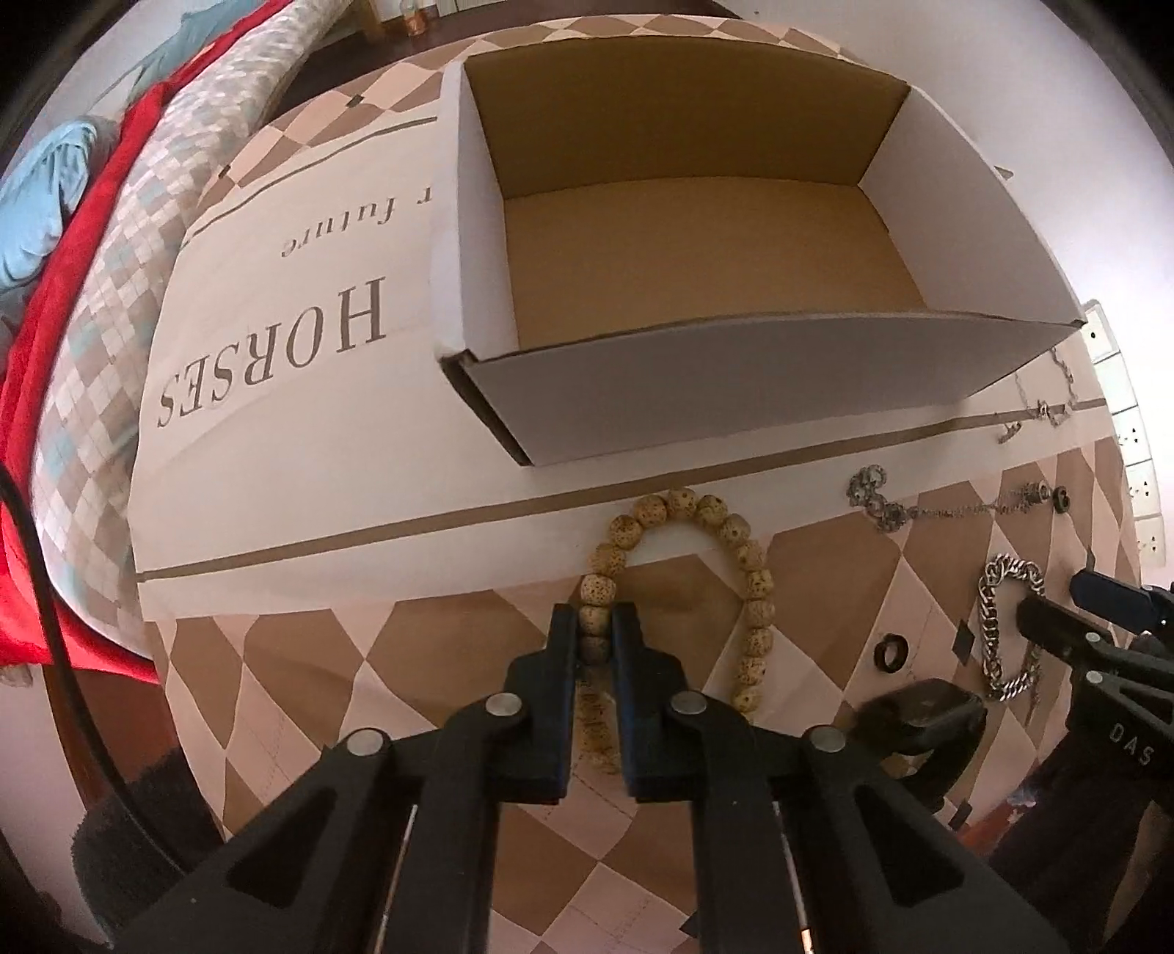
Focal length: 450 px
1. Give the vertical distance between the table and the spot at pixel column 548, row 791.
Measured up from the table, the spot at pixel column 548, row 791 is at 60 mm.
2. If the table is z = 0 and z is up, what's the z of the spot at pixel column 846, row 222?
The spot at pixel column 846, row 222 is 0 mm above the table.
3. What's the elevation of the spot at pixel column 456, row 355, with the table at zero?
Relative to the table, the height of the spot at pixel column 456, row 355 is 71 mm.
